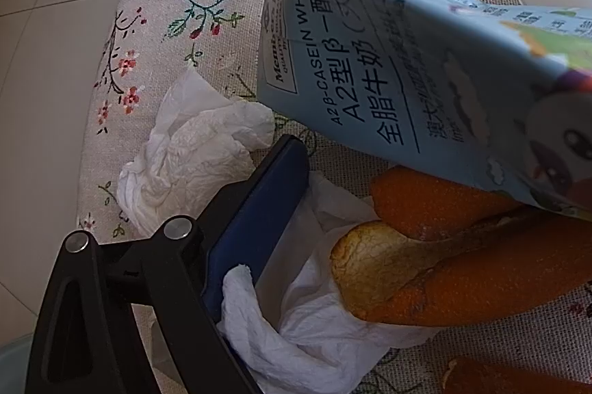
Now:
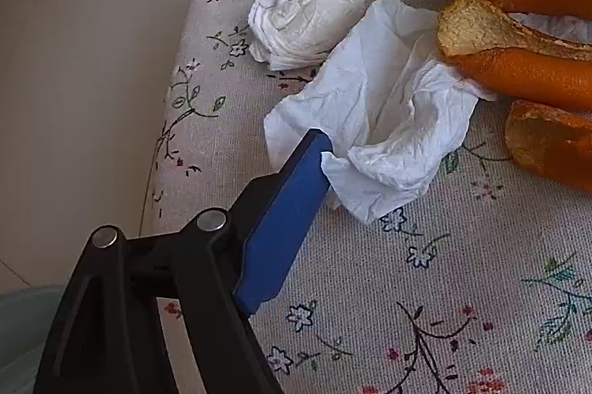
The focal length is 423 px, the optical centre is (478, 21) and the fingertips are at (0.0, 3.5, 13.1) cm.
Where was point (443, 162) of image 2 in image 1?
out of view
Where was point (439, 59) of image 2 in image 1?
[336, 294]
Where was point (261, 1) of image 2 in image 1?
[132, 164]
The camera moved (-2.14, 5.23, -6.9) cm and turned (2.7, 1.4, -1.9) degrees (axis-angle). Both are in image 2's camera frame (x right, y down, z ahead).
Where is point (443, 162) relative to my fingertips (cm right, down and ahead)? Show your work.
Same point in image 1: out of view, so can't triangulate
Depth ≈ 13.3 cm
Right of the camera ≈ -1.1 cm
Down from the camera ≈ 4.6 cm
From the fingertips = (right, down, depth) - fingertips = (-1.1, 4.6, 13.3) - (0.0, 3.5, 13.1) = (-1.1, 1.1, 0.2) cm
Would the fingertips close on that exact spot? maybe
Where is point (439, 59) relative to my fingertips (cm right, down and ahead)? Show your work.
Same point in image 1: (336, 294)
Lens distortion: too large to triangulate
Depth ≈ 13.7 cm
Right of the camera = (x - centre x) · depth / focal length = (439 - 478) · 13.7 / 423 = -1.3 cm
Down from the camera = (y - centre y) · depth / focal length = (59 - 21) · 13.7 / 423 = 1.2 cm
From the fingertips = (right, down, depth) - fingertips = (-1.3, 1.2, 13.7) - (0.0, 3.5, 13.1) = (-1.3, -2.3, 0.6) cm
Would the fingertips close on that exact spot? no
